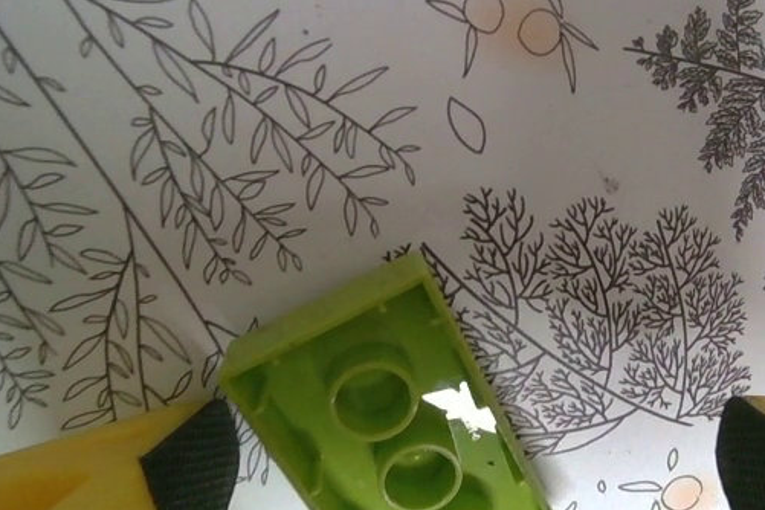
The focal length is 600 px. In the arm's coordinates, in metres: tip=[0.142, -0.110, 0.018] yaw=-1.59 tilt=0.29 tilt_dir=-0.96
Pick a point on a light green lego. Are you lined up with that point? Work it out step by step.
Light green lego: pixel (406, 438)
Going straight down, the gripper lands at: (471, 413)
Offset right in the image ≈ -0.011 m
Offset up in the image ≈ 0.000 m
Image right, in the arm's axes = (cos(yaw), sin(yaw)) = (cos(-1.59), sin(-1.59)) = (-0.019, -1.000)
Image up, in the arm's axes = (-sin(yaw), cos(yaw)) = (1.000, -0.019)
Move = offset right · image right + offset up · image up = -0.011 · (-0.019, -1.000) + 0.000 · (1.000, -0.019) = (0.000, 0.011) m
Goal = tip + move = (0.142, -0.110) + (0.000, 0.011) = (0.142, -0.099) m
Distance to move = √(0.000² + 0.011²) = 0.011 m
Lined up (within 0.02 m)? 0.011 < 0.02, so yes
